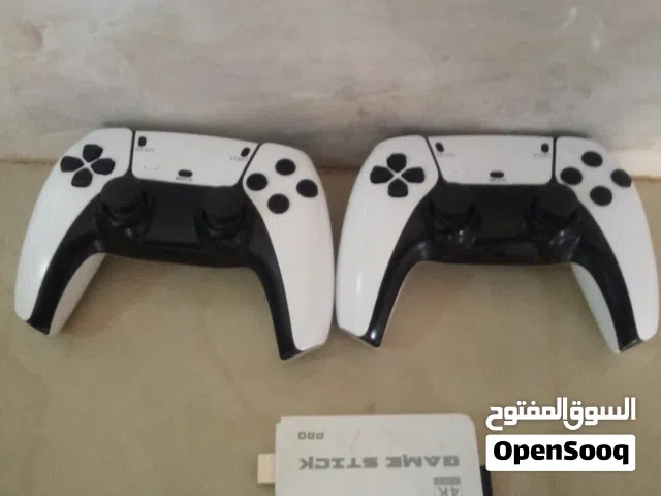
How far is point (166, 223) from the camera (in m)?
0.296
